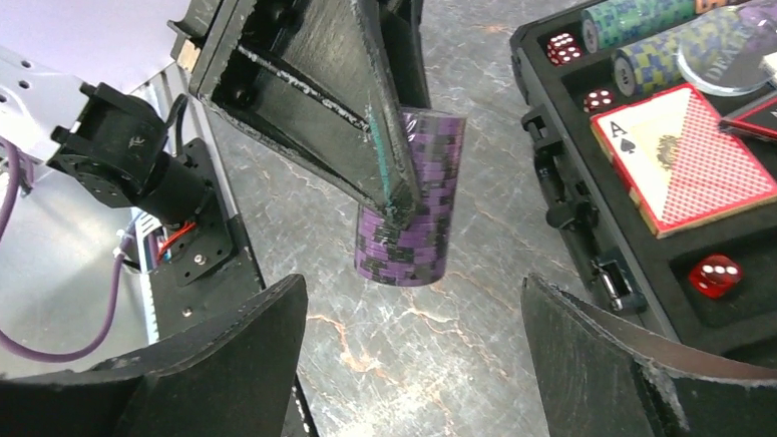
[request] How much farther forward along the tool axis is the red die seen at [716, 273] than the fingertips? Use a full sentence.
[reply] Along the tool axis, the red die seen at [716, 273] sits beyond the tool tip by 4.6 centimeters.
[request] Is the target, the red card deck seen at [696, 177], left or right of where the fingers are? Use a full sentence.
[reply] Compared with the jaws, the red card deck seen at [696, 177] is off to the right.
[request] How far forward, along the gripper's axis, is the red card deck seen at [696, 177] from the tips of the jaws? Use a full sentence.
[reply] For the fingertips to be even with the red card deck seen at [696, 177], the arm must advance 9.5 centimeters.
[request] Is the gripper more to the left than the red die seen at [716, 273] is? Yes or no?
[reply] Yes
